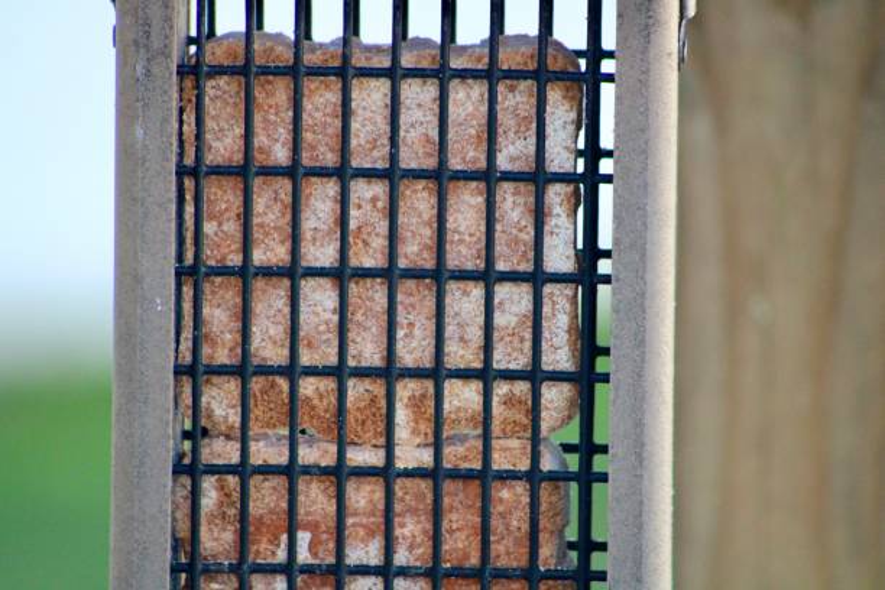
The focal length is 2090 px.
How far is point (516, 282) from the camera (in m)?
0.554
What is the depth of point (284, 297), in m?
0.563
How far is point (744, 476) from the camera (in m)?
0.718
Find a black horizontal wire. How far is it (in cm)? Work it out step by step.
Position in the image: (394, 570)
Opposite edges: (172, 566), (602, 574)
Span in pixels = sqrt((602 - 172)^2 + (574 - 566)^2) = 430 px
Physical span: about 11.5 cm
Distance = focal length * physical span / span in pixels = 2090 * 11.5 / 430 = 55.9 cm
